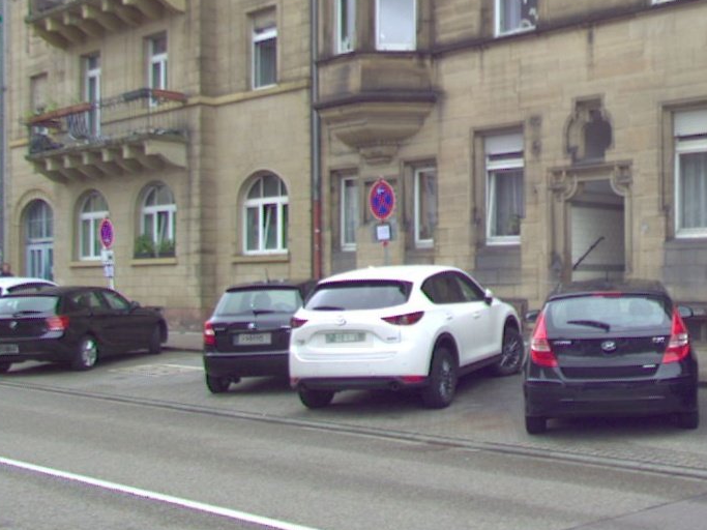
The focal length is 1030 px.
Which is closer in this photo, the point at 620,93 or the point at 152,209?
the point at 620,93

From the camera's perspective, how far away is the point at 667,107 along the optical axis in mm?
15903

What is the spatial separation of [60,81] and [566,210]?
59.6 ft

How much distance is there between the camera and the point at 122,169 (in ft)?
89.5

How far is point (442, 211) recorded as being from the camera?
19758 mm

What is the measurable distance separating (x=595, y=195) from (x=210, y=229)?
10585 mm

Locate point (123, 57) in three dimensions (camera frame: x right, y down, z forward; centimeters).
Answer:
(-576, -521, 2824)

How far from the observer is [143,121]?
90.2ft

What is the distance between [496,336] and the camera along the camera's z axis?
14.1m

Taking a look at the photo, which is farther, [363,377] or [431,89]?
[431,89]

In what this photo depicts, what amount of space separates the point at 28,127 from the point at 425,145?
1401 centimetres

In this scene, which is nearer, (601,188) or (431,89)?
(601,188)

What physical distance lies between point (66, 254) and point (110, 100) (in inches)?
179

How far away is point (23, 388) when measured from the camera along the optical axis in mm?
17442

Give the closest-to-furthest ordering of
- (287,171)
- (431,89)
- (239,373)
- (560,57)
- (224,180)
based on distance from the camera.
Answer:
(239,373) → (560,57) → (431,89) → (287,171) → (224,180)

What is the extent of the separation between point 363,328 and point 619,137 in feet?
22.8

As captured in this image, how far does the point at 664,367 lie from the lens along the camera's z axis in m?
9.38

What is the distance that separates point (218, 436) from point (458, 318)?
10.4 feet

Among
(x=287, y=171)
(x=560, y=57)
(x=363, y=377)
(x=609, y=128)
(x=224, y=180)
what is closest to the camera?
(x=363, y=377)

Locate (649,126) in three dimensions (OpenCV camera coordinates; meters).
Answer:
(4.76, -2.17, 16.10)

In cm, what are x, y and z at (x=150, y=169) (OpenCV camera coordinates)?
(-480, -227, 2658)

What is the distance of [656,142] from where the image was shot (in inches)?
631

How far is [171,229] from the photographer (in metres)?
27.0
